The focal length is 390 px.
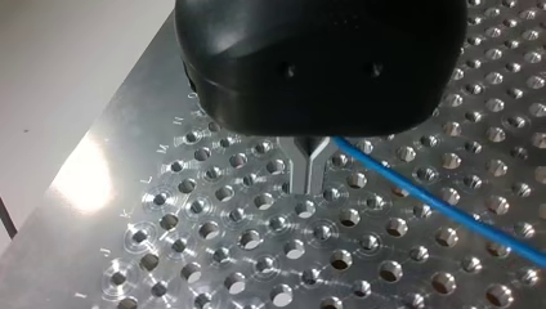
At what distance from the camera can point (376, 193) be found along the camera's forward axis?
181mm

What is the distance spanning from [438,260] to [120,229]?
14.2 cm

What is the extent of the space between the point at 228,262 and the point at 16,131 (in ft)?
0.620

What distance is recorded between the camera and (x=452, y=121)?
0.200m

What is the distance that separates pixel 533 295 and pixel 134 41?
29.6 cm

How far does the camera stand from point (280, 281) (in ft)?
0.534

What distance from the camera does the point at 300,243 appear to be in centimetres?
17.1

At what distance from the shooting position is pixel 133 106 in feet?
0.766

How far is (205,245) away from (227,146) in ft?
0.186

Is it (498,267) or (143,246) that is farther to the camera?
(143,246)

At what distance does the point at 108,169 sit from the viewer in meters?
0.207

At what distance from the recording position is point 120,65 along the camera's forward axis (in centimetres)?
28.8

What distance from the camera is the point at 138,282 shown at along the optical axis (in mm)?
169

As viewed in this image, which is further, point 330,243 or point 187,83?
point 187,83

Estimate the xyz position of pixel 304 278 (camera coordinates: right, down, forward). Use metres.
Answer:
(0.011, 0.046, 0.162)

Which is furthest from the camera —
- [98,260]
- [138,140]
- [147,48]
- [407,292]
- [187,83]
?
[147,48]

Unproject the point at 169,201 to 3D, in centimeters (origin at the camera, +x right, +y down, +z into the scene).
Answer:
(-5.3, 1.7, 19.1)
